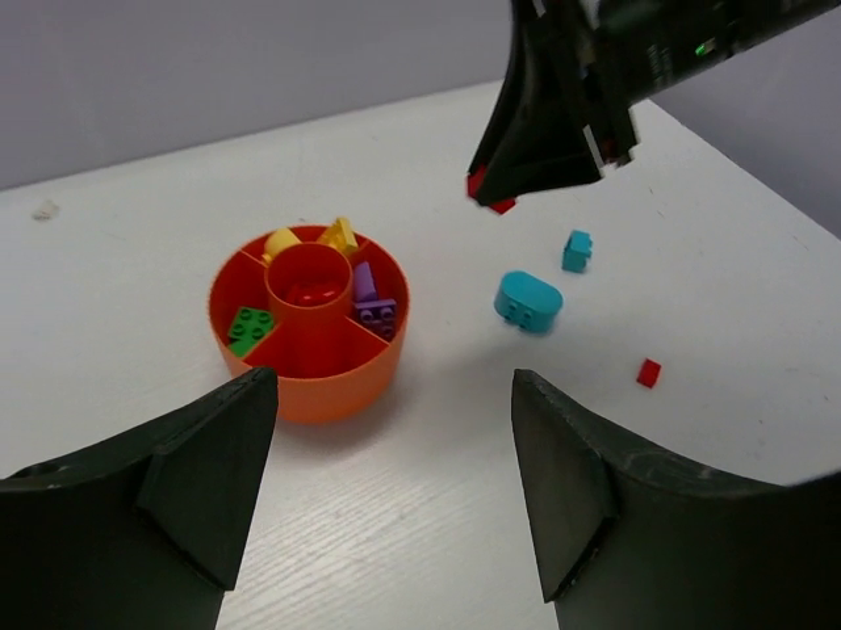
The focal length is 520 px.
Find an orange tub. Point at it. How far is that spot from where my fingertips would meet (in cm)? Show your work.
Where the fingertips would meet: pixel (392, 378), depth: about 14.9 cm
Orange tub: pixel (334, 355), depth: about 40.9 cm
Forward = object depth - fingertip depth = 40.9 - 14.9 = 26.0 cm
Right of the fingertips: about -5.5 cm
Down from the fingertips: about 1.1 cm
Straight-line distance = sqrt(forward^2 + right^2 + down^2) = sqrt(26.0^2 + (-5.5)^2 + 1.1^2) = 26.6 cm
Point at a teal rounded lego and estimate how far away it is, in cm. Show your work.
Position in the image: (527, 302)
Opposite edges: (500, 289), (555, 316)
Size in pixels = sqrt((555 - 500)^2 + (316 - 289)^2) = 61 px
Physical size: about 5.8 cm
Depth = focal length * physical size / size in pixels = 520 * 5.8 / 61 = 49.4 cm
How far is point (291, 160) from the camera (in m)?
0.622
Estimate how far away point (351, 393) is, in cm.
37.9
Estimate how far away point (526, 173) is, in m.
0.316
